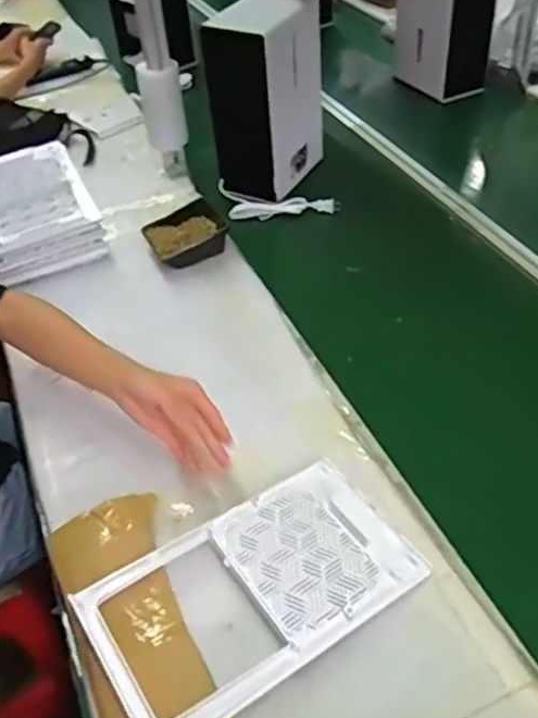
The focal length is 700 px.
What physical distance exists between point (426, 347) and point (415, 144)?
1133 millimetres

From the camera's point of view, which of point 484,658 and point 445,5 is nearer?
point 484,658

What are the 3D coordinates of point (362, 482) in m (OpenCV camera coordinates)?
(0.118, 0.155, 0.890)

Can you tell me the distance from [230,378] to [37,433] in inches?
11.95

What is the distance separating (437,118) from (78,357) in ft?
4.543

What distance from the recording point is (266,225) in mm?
1408

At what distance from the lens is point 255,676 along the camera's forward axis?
27.97 inches

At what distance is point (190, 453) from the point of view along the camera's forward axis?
0.885m

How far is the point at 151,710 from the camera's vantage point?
0.689 metres

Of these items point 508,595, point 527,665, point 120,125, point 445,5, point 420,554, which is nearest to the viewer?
point 527,665

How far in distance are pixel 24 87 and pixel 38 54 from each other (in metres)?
0.142

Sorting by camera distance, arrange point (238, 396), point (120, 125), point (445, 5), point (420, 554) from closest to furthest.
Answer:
point (420, 554)
point (238, 396)
point (445, 5)
point (120, 125)

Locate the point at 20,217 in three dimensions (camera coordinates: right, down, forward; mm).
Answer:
(-472, -269, 1315)

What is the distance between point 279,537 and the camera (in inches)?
32.74

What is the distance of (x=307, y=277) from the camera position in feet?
4.249

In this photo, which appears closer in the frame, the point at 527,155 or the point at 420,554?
the point at 420,554

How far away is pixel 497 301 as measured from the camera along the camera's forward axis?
1.070 m

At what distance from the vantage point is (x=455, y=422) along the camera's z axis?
3.461 feet

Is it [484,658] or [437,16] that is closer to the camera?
[484,658]

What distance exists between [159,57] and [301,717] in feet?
3.757

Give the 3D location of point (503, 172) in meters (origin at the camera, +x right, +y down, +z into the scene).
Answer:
(0.643, -0.510, 1.878)

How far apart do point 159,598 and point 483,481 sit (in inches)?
20.18

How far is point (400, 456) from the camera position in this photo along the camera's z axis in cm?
107.0
